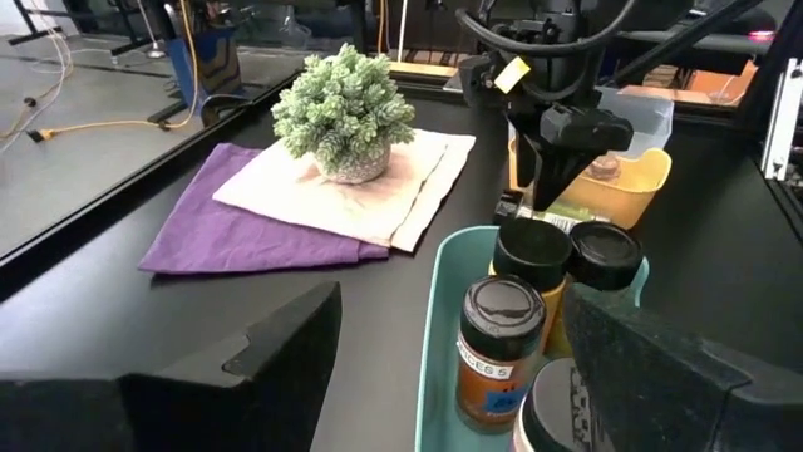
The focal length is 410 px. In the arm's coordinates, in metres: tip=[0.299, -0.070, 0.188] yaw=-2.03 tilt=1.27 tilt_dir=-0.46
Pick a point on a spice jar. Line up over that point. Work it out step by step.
Spice jar: at (503, 313)
Spot straight below the gripper: below the picture
Error right in the picture ≈ 0.042 m
Error up in the picture ≈ 0.069 m
Picture right, in the arm's axes = (cos(yaw), sin(yaw)) = (cos(-2.03), sin(-2.03)) = (-0.443, -0.896)
Picture up, in the arm's axes = (-sin(yaw), cos(yaw)) = (0.896, -0.443)
Move = error right · picture right + error up · picture up = 0.042 · (-0.443, -0.896) + 0.069 · (0.896, -0.443) = (0.043, -0.068) m
Goal = tip + move = (0.299, -0.070) + (0.043, -0.068) = (0.342, -0.138) m
Distance to move = √(0.043² + (-0.068)²) = 0.080 m
Lined up before the move (within 0.02 m)? 0.080 ≥ 0.02, so no
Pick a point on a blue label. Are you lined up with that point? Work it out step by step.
Blue label: at (503, 401)
Spot straight below the gripper: below the picture
Error right in the picture ≈ 0.049 m
Error up in the picture ≈ 0.053 m
Picture right, in the arm's axes = (cos(yaw), sin(yaw)) = (cos(-2.03), sin(-2.03)) = (-0.443, -0.896)
Picture up, in the arm's axes = (-sin(yaw), cos(yaw)) = (0.896, -0.443)
Move = error right · picture right + error up · picture up = 0.049 · (-0.443, -0.896) + 0.053 · (0.896, -0.443) = (0.026, -0.067) m
Goal = tip + move = (0.299, -0.070) + (0.026, -0.067) = (0.325, -0.137) m
Distance to move = √(0.026² + (-0.067)²) = 0.072 m
Lined up (within 0.02 m)? 0.072 ≥ 0.02, so no
